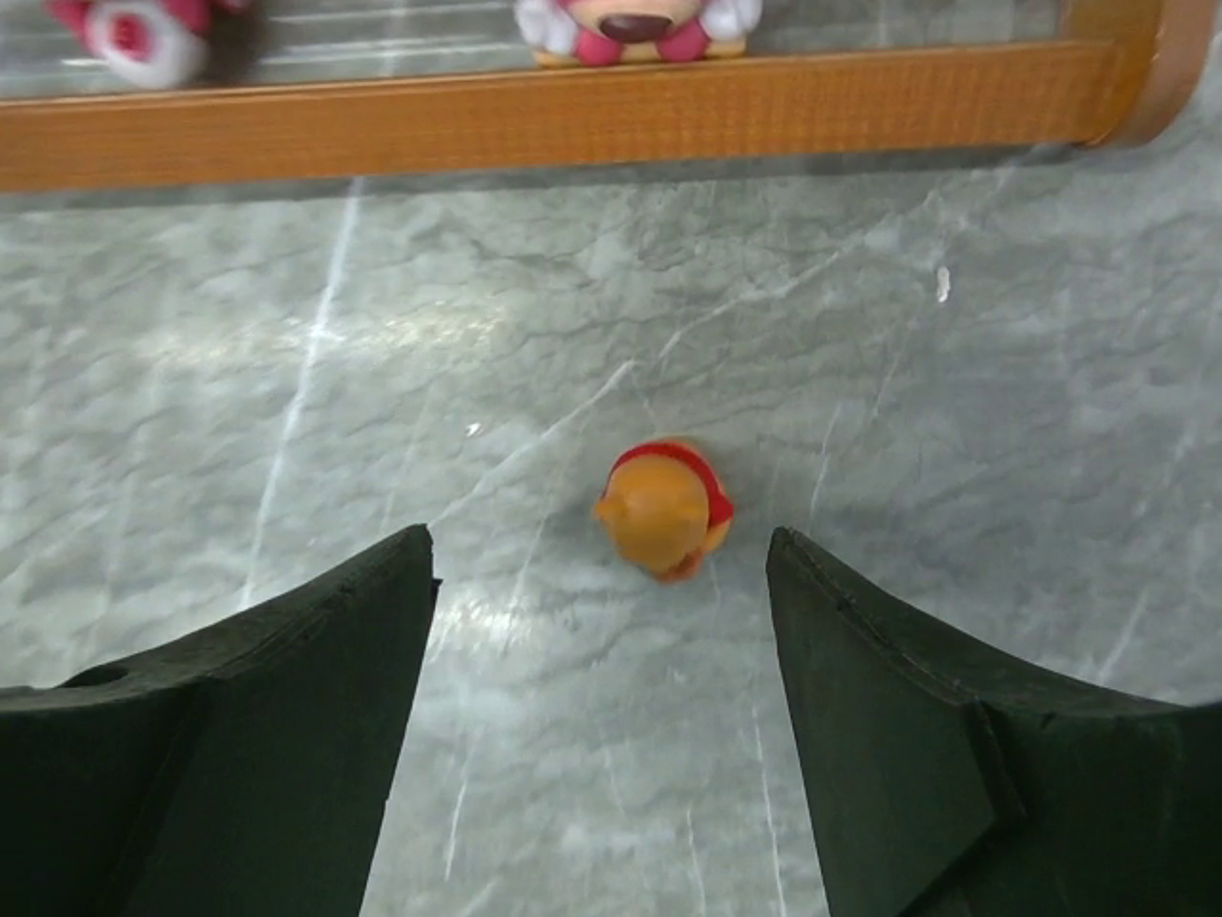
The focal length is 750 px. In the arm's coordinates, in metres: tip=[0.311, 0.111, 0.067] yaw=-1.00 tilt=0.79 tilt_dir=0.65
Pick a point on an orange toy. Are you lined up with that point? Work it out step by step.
Orange toy: at (663, 507)
Going straight down, the gripper lands at: (605, 538)
Error right in the picture: about 0.012 m
Error up in the picture: about 0.007 m
Picture right, in the arm's axes = (cos(yaw), sin(yaw)) = (cos(-1.00), sin(-1.00)) = (0.540, -0.841)
Picture up, in the arm's axes = (-sin(yaw), cos(yaw)) = (0.841, 0.540)
Move = error right * picture right + error up * picture up = 0.012 * (0.540, -0.841) + 0.007 * (0.841, 0.540) = (0.012, -0.006) m
Goal = tip + move = (0.311, 0.111) + (0.012, -0.006) = (0.323, 0.105) m
Distance to move = sqrt(0.012^2 + (-0.006)^2) = 0.013 m
Lined up (within 0.02 m)? 0.013 < 0.02, so yes
